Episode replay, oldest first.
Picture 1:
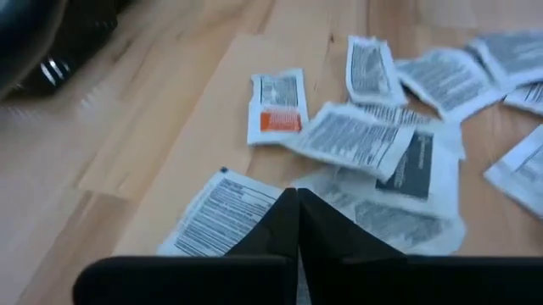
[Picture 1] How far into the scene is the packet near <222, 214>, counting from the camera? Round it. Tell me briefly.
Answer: It's about 5 inches away.
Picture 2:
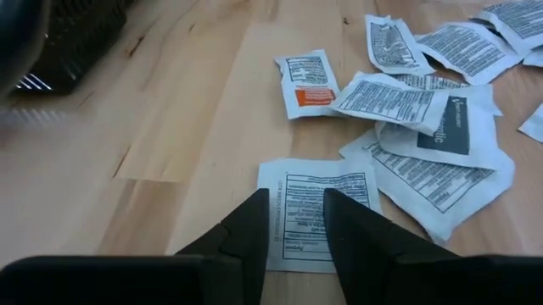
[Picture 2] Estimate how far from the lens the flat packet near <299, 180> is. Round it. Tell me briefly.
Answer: The flat packet near <299, 180> sits about 5 inches away.
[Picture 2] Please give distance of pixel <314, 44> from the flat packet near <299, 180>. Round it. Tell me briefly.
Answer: They're about 4 inches apart.
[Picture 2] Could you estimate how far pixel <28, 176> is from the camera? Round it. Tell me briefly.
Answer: Roughly 5 inches from the viewpoint.
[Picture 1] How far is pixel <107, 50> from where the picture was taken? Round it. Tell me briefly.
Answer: About 8 inches.
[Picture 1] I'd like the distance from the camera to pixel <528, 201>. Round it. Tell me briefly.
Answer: 4 inches or so.
